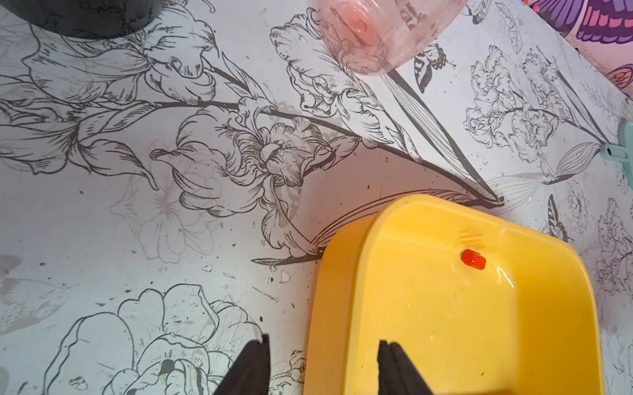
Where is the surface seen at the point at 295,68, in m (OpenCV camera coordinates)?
(-0.015, -0.088, 0.225)

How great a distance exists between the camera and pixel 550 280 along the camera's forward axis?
0.893ft

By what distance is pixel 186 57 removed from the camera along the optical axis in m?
0.190

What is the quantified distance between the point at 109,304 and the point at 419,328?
0.669 feet

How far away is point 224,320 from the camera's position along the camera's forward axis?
183 mm

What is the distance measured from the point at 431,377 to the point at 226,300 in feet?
0.550

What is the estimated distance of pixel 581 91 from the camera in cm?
45.4

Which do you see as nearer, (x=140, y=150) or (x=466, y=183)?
(x=140, y=150)

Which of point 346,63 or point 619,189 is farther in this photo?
point 619,189

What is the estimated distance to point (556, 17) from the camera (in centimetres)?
45.5

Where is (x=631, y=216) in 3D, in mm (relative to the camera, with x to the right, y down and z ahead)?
(488, 27, 473)

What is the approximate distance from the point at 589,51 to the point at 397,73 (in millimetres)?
469

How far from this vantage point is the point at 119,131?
0.170 metres

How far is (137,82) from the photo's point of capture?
0.579 ft

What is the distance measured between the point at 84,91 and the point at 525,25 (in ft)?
1.614

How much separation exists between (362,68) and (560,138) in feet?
1.055

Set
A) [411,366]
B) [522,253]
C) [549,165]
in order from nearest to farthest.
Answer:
[411,366], [522,253], [549,165]

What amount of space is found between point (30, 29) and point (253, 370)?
0.190 metres

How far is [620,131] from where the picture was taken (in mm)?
497

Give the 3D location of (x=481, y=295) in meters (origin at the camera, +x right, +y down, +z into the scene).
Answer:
(0.148, 0.082, 0.282)

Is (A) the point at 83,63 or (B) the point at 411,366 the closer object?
(B) the point at 411,366

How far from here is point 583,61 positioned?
472mm

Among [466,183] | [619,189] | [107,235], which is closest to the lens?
[107,235]
